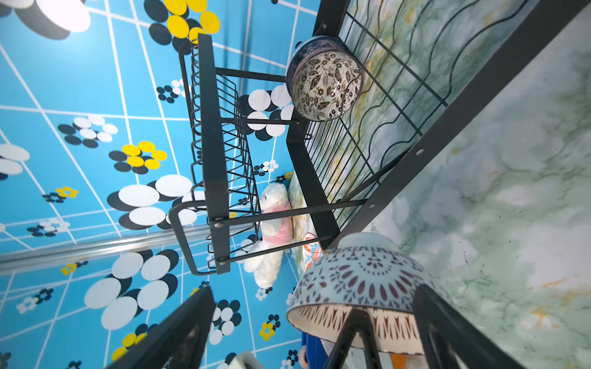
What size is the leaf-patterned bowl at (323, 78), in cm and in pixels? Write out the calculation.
Real size ≈ 10.9 cm
Edges: (291, 96), (355, 60)
Size in the image = √((355 - 291)² + (96 - 60)²) = 73 px
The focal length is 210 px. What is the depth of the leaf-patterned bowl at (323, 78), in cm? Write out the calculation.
Distance = focal length · real size / size in the image = 210 · 10.9 / 73 = 31.4 cm
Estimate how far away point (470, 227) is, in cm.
22.0
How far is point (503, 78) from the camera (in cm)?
15.9
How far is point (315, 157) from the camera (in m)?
0.517
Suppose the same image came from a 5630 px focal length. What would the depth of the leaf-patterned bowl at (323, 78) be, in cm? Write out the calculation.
Distance = focal length · real size / size in the image = 5630 · 10.9 / 73 = 840.6 cm
